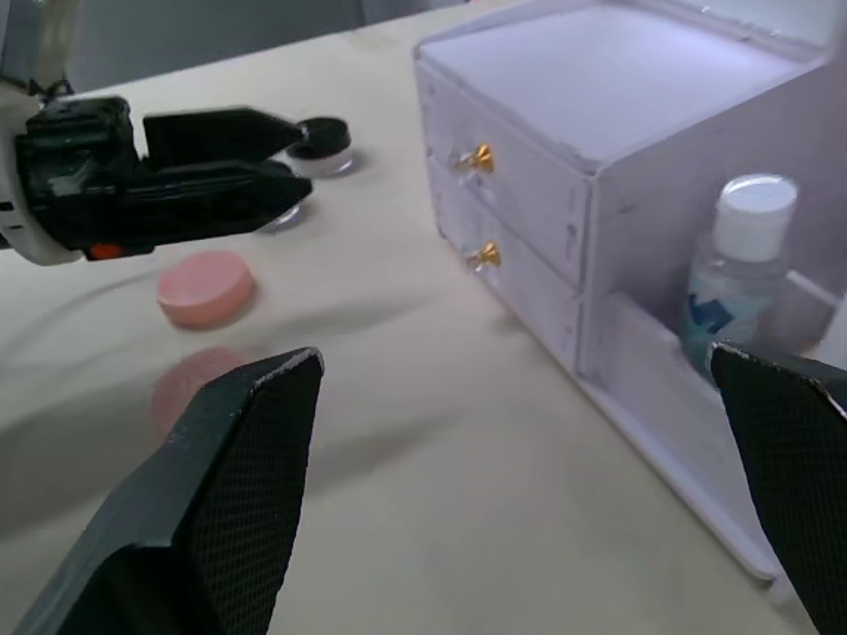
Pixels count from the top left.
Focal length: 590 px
Prompt: Do you know how wide the pink compact at 206,289 is? Reply in plain English.
Response: Side to side, the width of the pink compact at 206,289 is about 5.1 cm.

Prompt: depth from camera for the black jar at 319,142
Reply in plain English.
Response: Measured from the camera, the black jar at 319,142 is 43.2 cm away.

Prompt: Find the distance between the pink compact at 206,289 and the camera. Reply in plain English.
Response: The pink compact at 206,289 has a depth from the camera of 32.4 cm.

